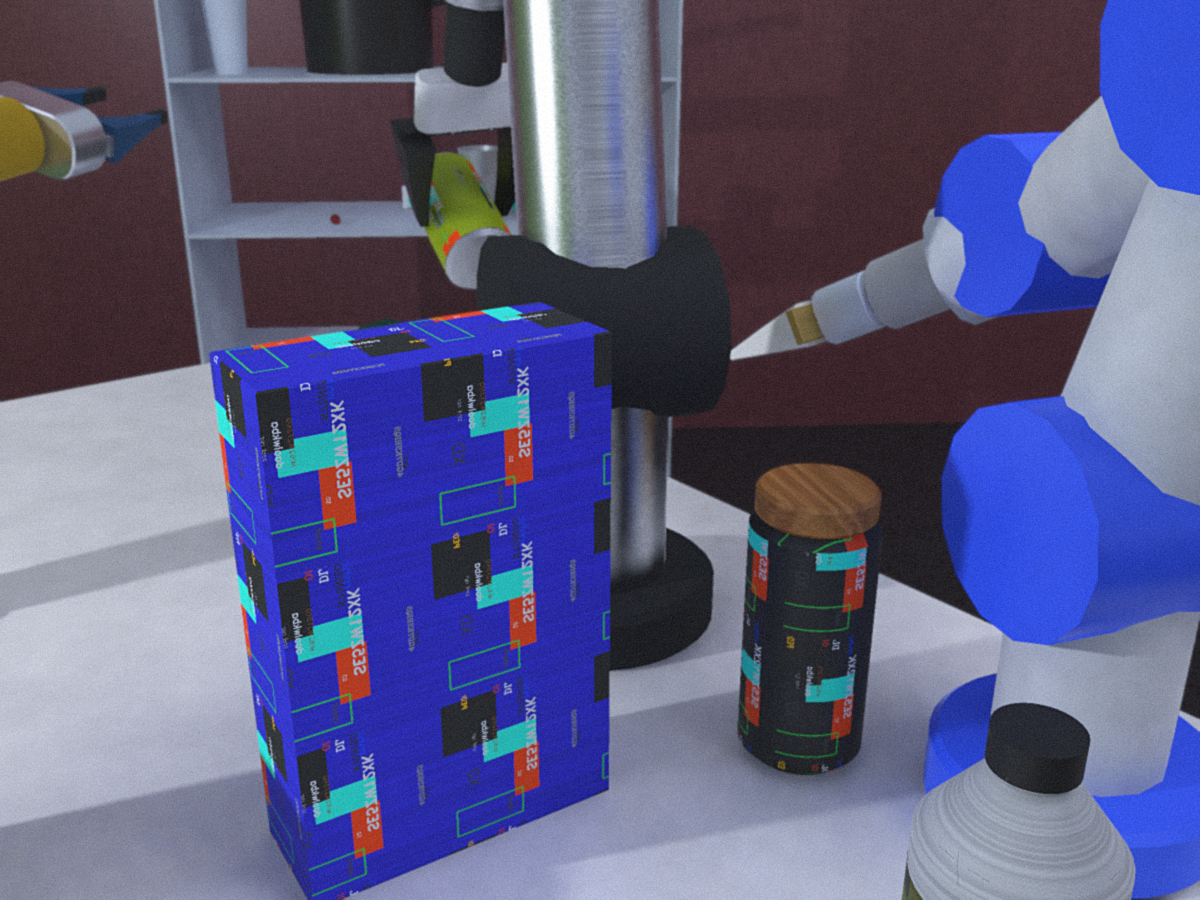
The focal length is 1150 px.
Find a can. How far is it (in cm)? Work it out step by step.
Position in the image: (460, 217)
Edges: (429, 236), (492, 201)
Size in pixels = √((492 − 429)² + (236 − 201)²) = 72 px
Real size ≈ 6.3 cm
Distance = focal length × real size / size in pixels = 1150 × 6.3 / 72 = 100.6 cm
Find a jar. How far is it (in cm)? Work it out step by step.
Position in the image: (808, 616)
Edges: (801, 774), (819, 464)
Size in pixels = √((819 − 801)² + (774 − 464)²) = 311 px
Real size ≈ 15.2 cm
Distance = focal length × real size / size in pixels = 1150 × 15.2 / 311 = 56.2 cm
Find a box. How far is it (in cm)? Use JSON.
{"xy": [422, 581], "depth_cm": 46.3}
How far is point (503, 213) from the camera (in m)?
1.03
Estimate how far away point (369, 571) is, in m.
0.45
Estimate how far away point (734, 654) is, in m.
0.68
